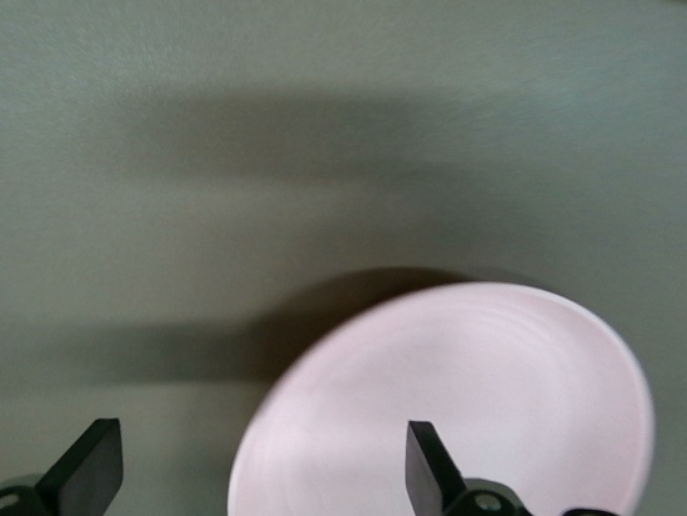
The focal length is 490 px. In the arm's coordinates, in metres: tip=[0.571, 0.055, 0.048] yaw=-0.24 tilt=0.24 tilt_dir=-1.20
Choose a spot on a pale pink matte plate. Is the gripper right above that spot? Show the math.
Pale pink matte plate: at (532, 391)
Going straight down, the gripper lands at: (253, 370)
Gap right in the picture ≈ 0.136 m
Gap up in the picture ≈ -0.021 m
Picture right, in the arm's axes = (cos(yaw), sin(yaw)) = (cos(-0.24), sin(-0.24)) = (0.971, -0.238)
Picture up, in the arm's axes = (-sin(yaw), cos(yaw)) = (0.238, 0.971)
Move = gap right × picture right + gap up × picture up = 0.136 × (0.971, -0.238) + (-0.021) × (0.238, 0.971) = (0.127, -0.053) m
New position = tip + move = (0.571, 0.055) + (0.127, -0.053) = (0.698, 0.002) m
Length of the move = √(0.127² + (-0.053)²) = 0.138 m
Lined up (within 0.02 m)? 0.138 ≥ 0.02, so no
